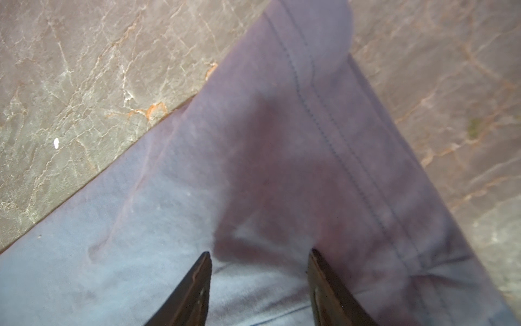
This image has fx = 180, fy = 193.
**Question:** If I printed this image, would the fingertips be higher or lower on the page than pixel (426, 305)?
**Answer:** higher

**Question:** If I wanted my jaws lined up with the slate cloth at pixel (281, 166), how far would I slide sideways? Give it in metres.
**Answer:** right 0.014

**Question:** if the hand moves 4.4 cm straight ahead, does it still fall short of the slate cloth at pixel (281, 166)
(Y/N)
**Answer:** N

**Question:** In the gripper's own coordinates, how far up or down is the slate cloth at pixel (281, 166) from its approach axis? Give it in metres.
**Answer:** up 0.041

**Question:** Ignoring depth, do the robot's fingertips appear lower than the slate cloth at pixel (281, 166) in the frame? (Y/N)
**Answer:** Y

